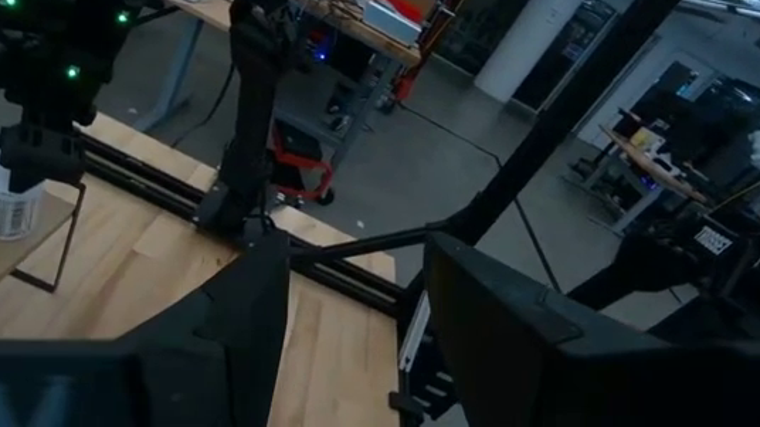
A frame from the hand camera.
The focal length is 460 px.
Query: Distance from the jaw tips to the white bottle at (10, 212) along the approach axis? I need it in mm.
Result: About 299 mm.
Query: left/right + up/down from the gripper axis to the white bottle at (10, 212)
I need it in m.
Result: Left: 0.307 m / down: 0.125 m.
